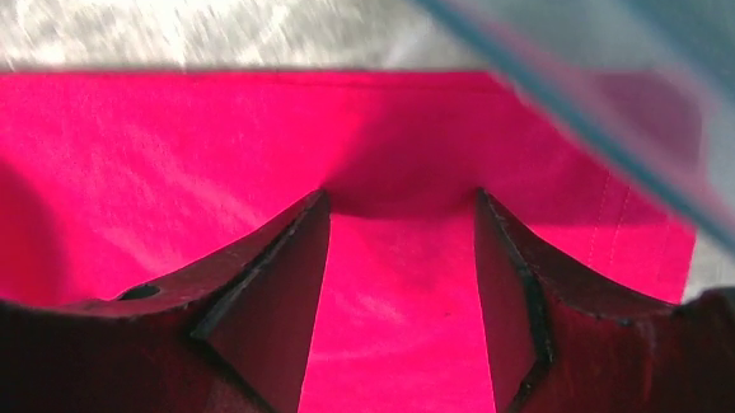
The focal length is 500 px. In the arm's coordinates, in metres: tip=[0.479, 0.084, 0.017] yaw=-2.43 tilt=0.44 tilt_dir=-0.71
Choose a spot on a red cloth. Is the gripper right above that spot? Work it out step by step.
Red cloth: at (134, 174)
Spot straight below the gripper: (399, 202)
Error right in the picture ~ -0.079 m
Error up in the picture ~ 0.008 m
Picture right, in the arm's axes = (cos(yaw), sin(yaw)) = (cos(-2.43), sin(-2.43)) = (-0.757, -0.653)
Picture up, in the arm's axes = (-sin(yaw), cos(yaw)) = (0.653, -0.757)
Move = error right * picture right + error up * picture up = -0.079 * (-0.757, -0.653) + 0.008 * (0.653, -0.757) = (0.065, 0.046) m
Goal = tip + move = (0.479, 0.084) + (0.065, 0.046) = (0.544, 0.130) m
Distance to move = sqrt(0.065**2 + 0.046**2) = 0.080 m
Lined up (within 0.02 m)? 0.080 >= 0.02, so no
